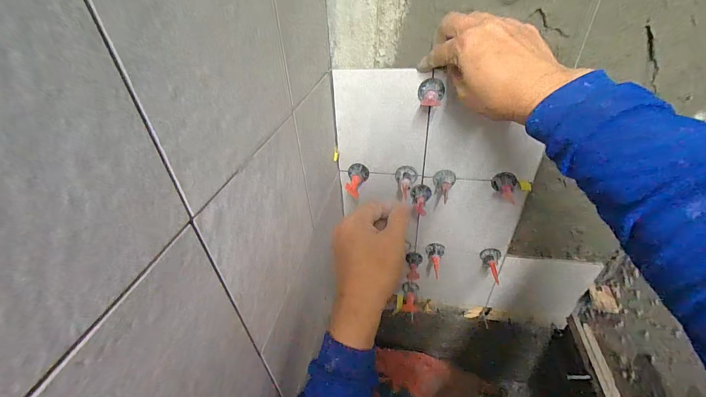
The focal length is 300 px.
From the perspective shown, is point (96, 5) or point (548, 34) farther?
point (548, 34)

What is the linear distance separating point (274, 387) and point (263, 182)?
0.196 m

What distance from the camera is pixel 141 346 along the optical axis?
0.132m

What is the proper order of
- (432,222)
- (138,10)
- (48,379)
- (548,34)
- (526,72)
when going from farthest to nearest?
(432,222) > (548,34) > (526,72) > (138,10) > (48,379)

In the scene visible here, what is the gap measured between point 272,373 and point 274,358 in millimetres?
12

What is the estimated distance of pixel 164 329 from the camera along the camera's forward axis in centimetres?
14.5

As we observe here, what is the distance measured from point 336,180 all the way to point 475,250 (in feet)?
0.898

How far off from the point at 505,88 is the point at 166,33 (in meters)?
0.240

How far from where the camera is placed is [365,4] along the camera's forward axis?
0.353 meters

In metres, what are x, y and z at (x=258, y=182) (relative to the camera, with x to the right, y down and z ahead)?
(-0.071, -0.012, 0.223)

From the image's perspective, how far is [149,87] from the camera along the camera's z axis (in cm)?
12.6

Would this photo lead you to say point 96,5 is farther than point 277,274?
No

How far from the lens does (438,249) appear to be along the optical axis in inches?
20.65

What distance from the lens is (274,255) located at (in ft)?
0.861

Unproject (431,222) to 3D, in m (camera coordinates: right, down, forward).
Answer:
(0.133, 0.040, 0.507)

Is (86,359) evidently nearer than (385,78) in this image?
Yes

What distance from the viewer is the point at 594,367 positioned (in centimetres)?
51.9

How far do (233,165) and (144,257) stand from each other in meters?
0.078

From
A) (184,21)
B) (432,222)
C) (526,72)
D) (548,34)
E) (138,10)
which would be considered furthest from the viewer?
(432,222)

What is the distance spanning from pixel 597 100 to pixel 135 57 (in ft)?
0.882

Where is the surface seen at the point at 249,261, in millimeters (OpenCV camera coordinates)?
(-76, 47, 222)

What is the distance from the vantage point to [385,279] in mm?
283

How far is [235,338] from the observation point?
210 mm
